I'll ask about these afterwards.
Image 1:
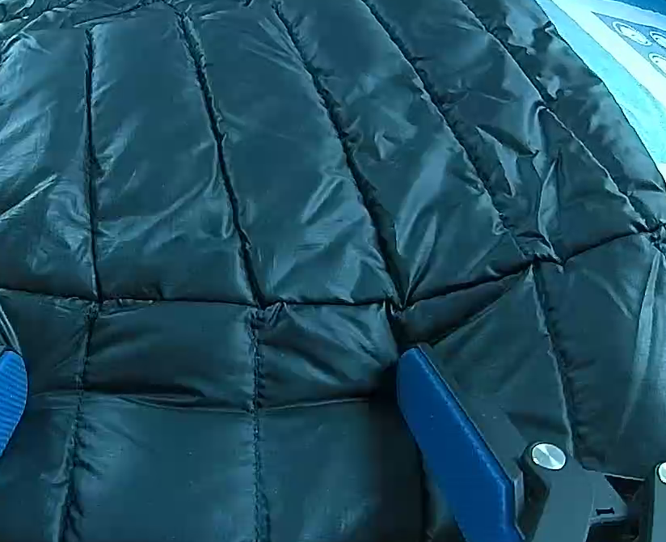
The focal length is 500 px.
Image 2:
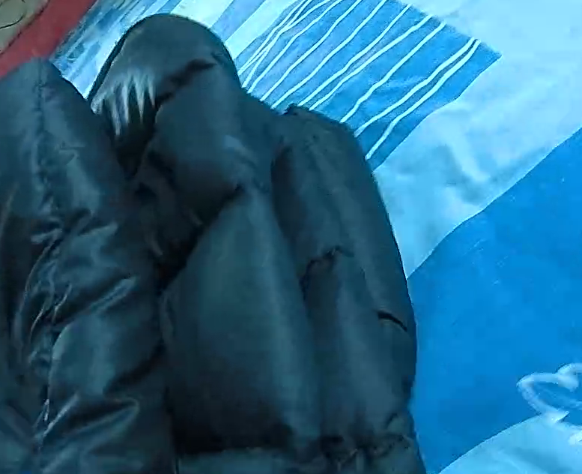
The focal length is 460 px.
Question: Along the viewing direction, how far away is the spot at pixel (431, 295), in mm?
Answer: 113 mm.

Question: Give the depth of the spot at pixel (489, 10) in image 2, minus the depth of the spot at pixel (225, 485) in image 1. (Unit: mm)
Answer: 56 mm.

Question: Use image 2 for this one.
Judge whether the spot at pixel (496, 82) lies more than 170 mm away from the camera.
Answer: No.

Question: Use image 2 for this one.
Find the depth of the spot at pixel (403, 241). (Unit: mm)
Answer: 126 mm.

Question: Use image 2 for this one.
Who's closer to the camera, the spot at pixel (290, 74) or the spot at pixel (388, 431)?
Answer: The spot at pixel (388, 431).

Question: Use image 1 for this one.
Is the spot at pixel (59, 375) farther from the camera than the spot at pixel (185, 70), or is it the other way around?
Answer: The spot at pixel (185, 70).

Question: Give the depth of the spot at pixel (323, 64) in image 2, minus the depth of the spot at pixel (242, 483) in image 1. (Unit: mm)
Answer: 104 mm.

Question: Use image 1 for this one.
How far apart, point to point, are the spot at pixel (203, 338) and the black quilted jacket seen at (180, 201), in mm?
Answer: 39 mm.

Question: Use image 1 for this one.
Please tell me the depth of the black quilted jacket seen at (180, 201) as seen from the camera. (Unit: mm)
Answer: 122 mm.

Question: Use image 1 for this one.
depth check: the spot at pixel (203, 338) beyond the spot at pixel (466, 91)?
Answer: No.

